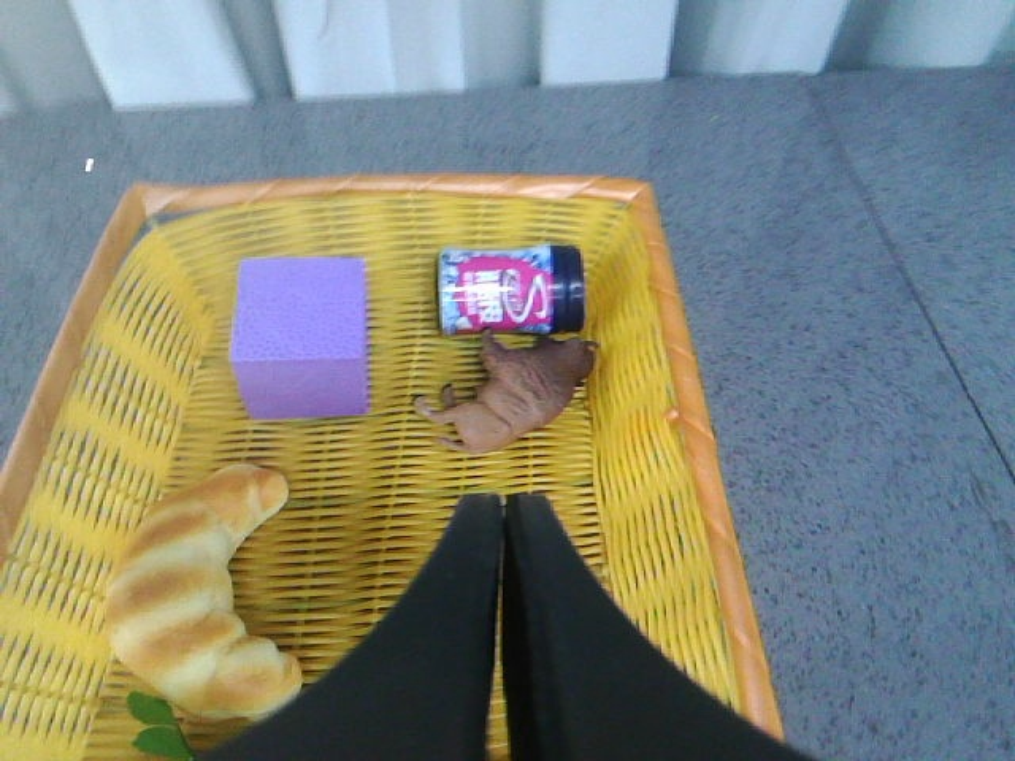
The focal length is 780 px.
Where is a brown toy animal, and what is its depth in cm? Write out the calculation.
Pixel: (530, 387)
Opposite edges: (447, 444), (556, 340)
Apparent size = sqrt((556 - 447)^2 + (444 - 340)^2) = 151 px
Real size ≈ 7.8 cm
Depth = focal length * real size / apparent size = 780 * 7.8 / 151 = 40.3 cm
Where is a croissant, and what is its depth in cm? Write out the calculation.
Pixel: (178, 634)
Opposite edges: (192, 487), (208, 718)
Apparent size = sqrt((208 - 192)^2 + (718 - 487)^2) = 232 px
Real size ≈ 9.7 cm
Depth = focal length * real size / apparent size = 780 * 9.7 / 232 = 32.6 cm
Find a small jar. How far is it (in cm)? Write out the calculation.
Pixel: (516, 289)
Opposite edges: (438, 289), (584, 289)
Apparent size = 584 - 438 = 146 px
Real size ≈ 7.7 cm
Depth = focal length * real size / apparent size = 780 * 7.7 / 146 = 41.1 cm
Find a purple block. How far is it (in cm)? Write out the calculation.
Pixel: (297, 352)
Opposite edges: (296, 258), (300, 417)
Apparent size = sqrt((300 - 296)^2 + (417 - 258)^2) = 159 px
Real size ≈ 8.0 cm
Depth = focal length * real size / apparent size = 780 * 8.0 / 159 = 39.2 cm
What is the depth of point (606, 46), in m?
0.57
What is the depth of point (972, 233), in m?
0.50
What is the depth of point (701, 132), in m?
0.56
